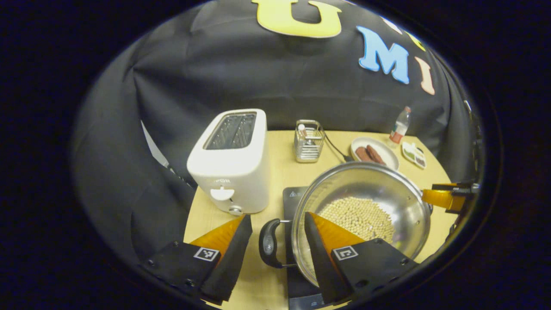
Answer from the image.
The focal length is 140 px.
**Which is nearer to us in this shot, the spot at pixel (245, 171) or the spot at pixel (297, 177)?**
the spot at pixel (245, 171)

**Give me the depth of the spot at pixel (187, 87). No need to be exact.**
14 inches

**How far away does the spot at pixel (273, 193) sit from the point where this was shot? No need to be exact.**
10 inches

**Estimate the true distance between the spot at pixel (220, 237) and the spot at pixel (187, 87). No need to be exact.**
20 inches

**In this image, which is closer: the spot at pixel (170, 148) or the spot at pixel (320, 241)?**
the spot at pixel (320, 241)

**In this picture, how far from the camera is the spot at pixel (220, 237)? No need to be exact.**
3 inches

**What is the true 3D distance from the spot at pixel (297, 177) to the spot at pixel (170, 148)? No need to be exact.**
23 inches

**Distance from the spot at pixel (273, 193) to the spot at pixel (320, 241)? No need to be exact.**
7 inches

